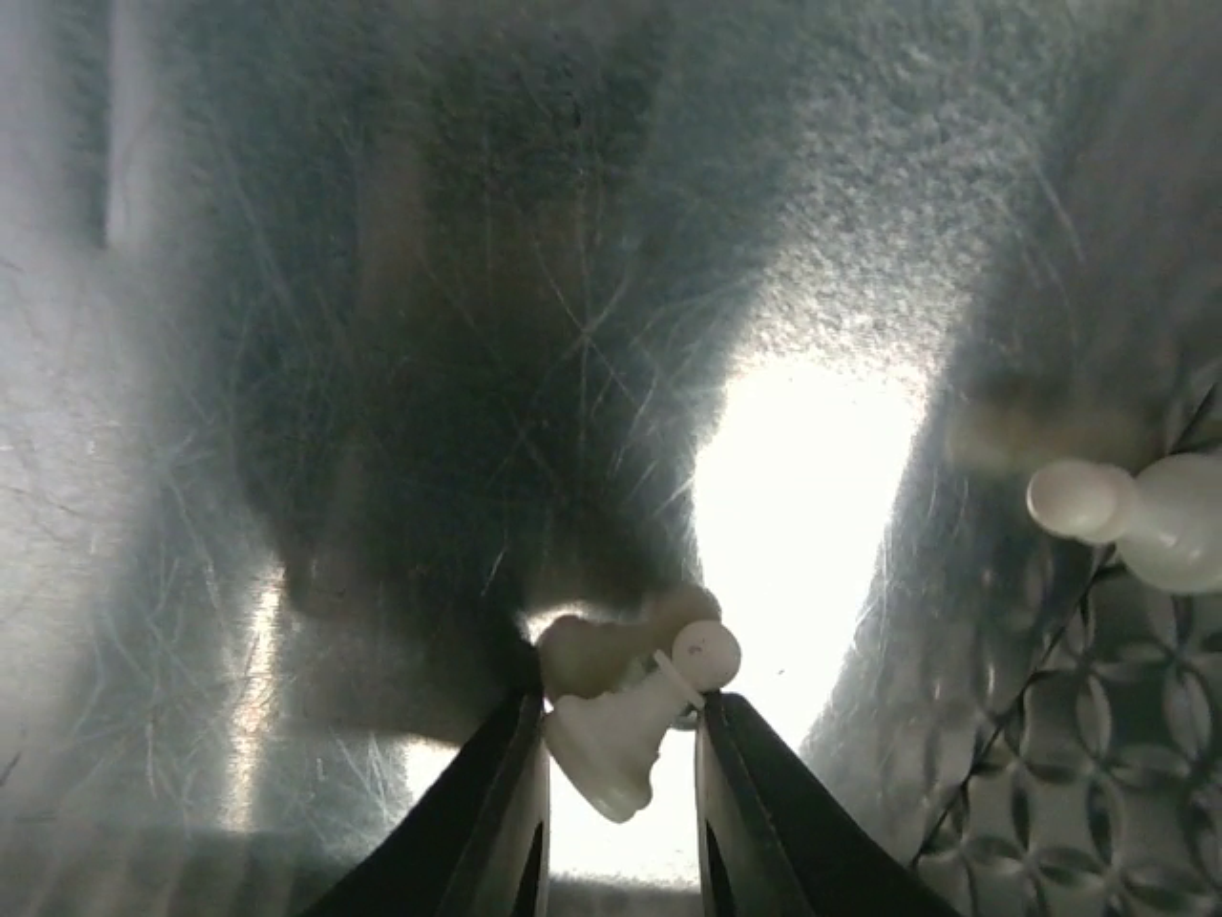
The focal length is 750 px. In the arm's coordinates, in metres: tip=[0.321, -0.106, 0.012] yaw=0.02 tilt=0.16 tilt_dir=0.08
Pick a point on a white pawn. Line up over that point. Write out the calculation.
White pawn: at (604, 740)
Where the gripper would land: (623, 737)
Gap right in the picture ≈ -0.003 m
Gap up in the picture ≈ 0.005 m
Picture right, in the arm's axes = (cos(yaw), sin(yaw)) = (cos(0.02), sin(0.02)) = (1.000, 0.020)
Picture up, in the arm's axes = (-sin(yaw), cos(yaw)) = (-0.020, 1.000)
Move = gap right · picture right + gap up · picture up = -0.003 · (1.000, 0.020) + 0.005 · (-0.020, 1.000) = (-0.003, 0.005) m
Goal = tip + move = (0.321, -0.106) + (-0.003, 0.005) = (0.318, -0.101) m
Length of the move = √((-0.003)² + 0.005²) = 0.006 m
Lined up before moving (within 0.02 m)? 0.006 < 0.02, so yes
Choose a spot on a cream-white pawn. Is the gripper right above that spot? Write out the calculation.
Cream-white pawn: at (587, 658)
Where the gripper would land: (623, 737)
Gap right in the picture ≈ -0.005 m
Gap up in the picture ≈ 0.013 m
Picture right, in the arm's axes = (cos(yaw), sin(yaw)) = (cos(0.02), sin(0.02)) = (1.000, 0.020)
Picture up, in the arm's axes = (-sin(yaw), cos(yaw)) = (-0.020, 1.000)
Move = gap right · picture right + gap up · picture up = -0.005 · (1.000, 0.020) + 0.013 · (-0.020, 1.000) = (-0.005, 0.013) m
Goal = tip + move = (0.321, -0.106) + (-0.005, 0.013) = (0.316, -0.093) m
Length of the move = √((-0.005)² + 0.013²) = 0.014 m
Lined up (within 0.02 m)? 0.014 < 0.02, so yes
